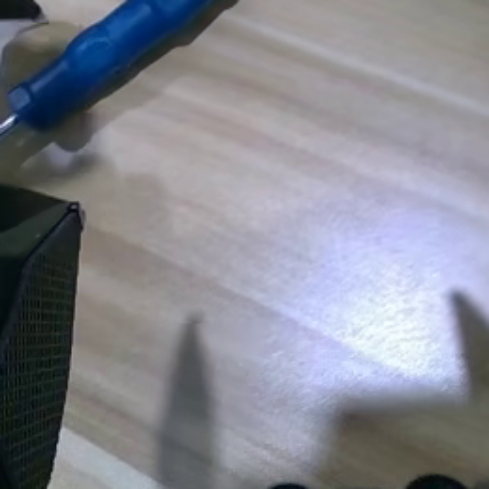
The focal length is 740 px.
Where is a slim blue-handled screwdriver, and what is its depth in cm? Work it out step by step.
Location: (106, 40)
Endpoints: (69, 46), (104, 88)
Span in pixels = sqrt((104 - 69)**2 + (88 - 46)**2) = 55 px
Real span ~ 1.8 cm
Depth = focal length * real span / span in pixels = 740 * 1.8 / 55 = 24.2 cm
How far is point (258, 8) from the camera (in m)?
0.256
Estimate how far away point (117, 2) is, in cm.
26.6
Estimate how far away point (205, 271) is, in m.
0.234
